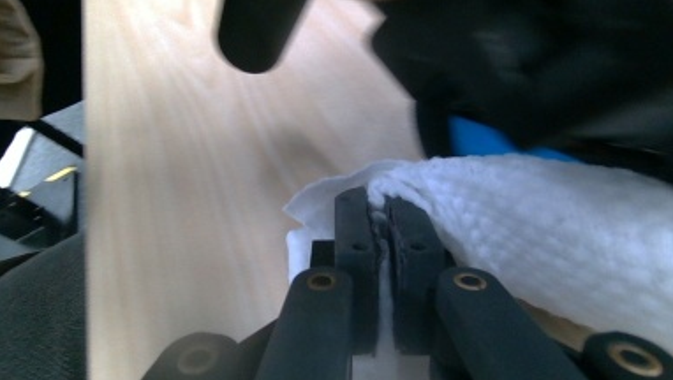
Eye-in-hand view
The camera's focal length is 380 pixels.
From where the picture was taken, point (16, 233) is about 48 inches away.
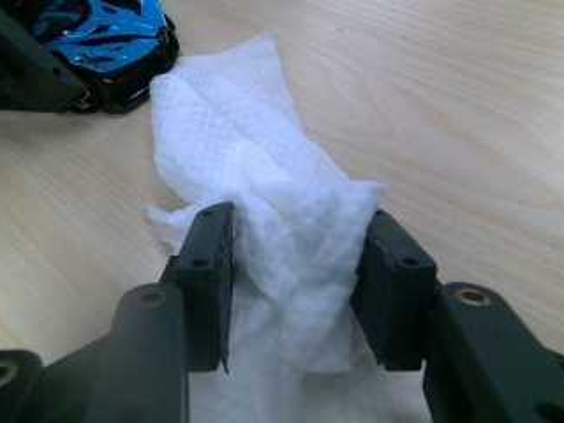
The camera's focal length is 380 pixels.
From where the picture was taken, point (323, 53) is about 7 inches away.
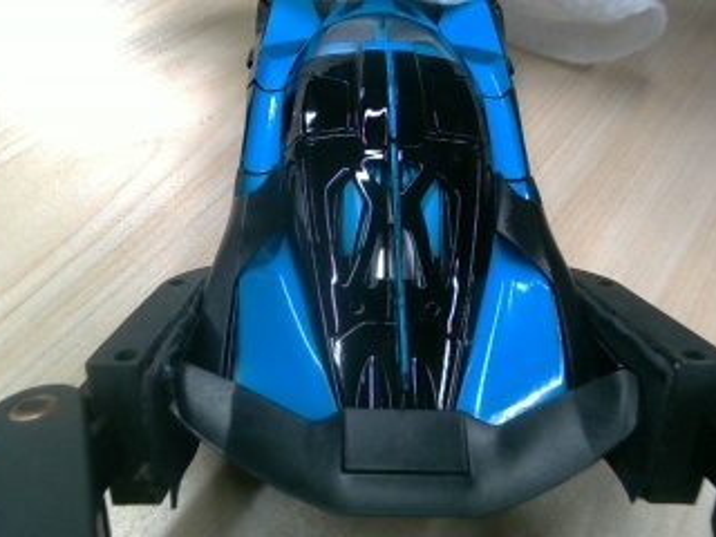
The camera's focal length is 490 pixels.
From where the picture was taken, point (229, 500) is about 4 inches away.
